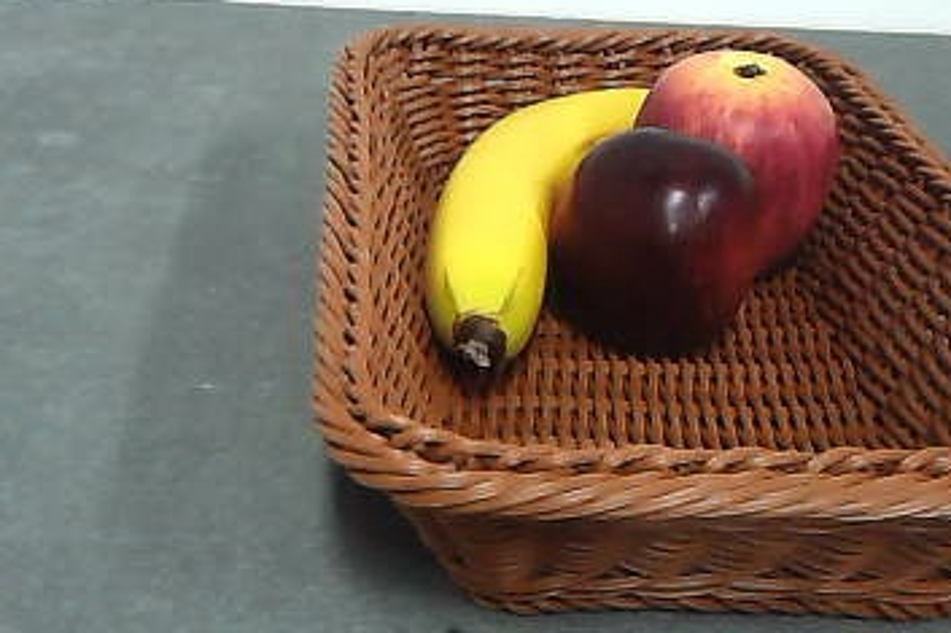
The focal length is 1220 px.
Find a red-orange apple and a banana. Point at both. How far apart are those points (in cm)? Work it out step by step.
Red-orange apple: at (747, 103), depth ~ 39.3 cm
Banana: at (497, 200), depth ~ 37.8 cm
Offset in the image plane ~ 8.7 cm
Depth offset = 39.3 - 37.8 = 1.5 cm
Distance = sqrt(offset in the image plane**2 + depth offset**2) = sqrt(8.7**2 + 1.5**2) = 8.8 cm
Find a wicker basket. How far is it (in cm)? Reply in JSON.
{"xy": [914, 408], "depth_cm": 35.0}
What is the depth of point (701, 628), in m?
0.300
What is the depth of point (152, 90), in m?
0.595
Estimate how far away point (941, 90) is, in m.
0.642
